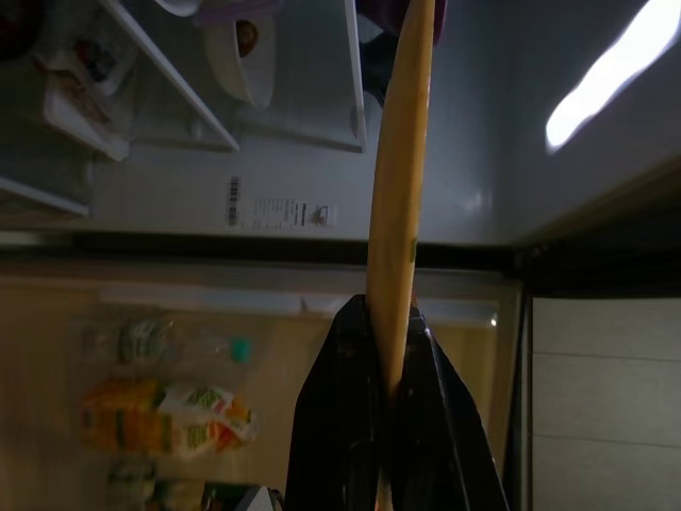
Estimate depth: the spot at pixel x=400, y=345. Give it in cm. It's roughly 7.1cm from the lens.
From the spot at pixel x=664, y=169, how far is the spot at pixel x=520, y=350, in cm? I get 34.3cm.
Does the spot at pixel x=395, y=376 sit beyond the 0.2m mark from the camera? no
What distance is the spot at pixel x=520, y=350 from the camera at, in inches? The spot at pixel x=520, y=350 sits about 22.7in away.
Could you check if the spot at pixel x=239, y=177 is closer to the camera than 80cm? yes
